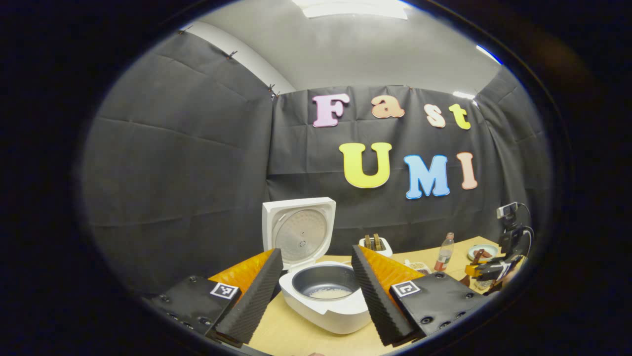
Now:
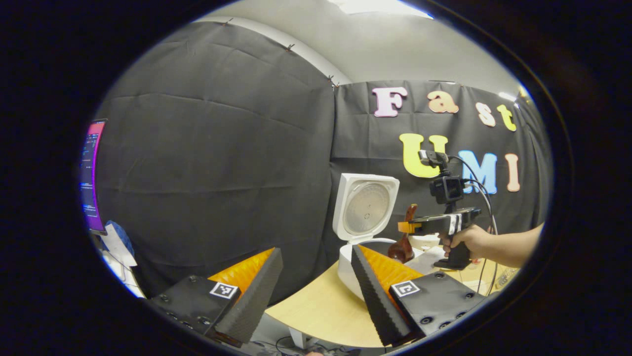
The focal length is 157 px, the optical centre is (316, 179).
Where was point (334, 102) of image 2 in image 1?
[271, 114]
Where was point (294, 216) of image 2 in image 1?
[234, 242]
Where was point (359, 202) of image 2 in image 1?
[289, 231]
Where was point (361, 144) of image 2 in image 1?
[298, 158]
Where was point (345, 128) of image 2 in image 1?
[282, 141]
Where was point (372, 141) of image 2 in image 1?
[310, 154]
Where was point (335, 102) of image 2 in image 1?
[272, 113]
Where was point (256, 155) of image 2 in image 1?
[184, 180]
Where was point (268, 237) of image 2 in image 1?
[212, 266]
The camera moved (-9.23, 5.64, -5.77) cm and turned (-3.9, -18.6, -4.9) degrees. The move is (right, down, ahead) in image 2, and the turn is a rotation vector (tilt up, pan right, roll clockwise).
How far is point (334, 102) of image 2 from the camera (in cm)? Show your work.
Match in image 1: (271, 114)
Lens distortion: too large to triangulate
Estimated depth ≈ 131.0 cm
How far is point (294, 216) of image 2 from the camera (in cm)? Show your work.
Match in image 1: (234, 242)
Lens distortion: too large to triangulate
Estimated depth ≈ 94.1 cm
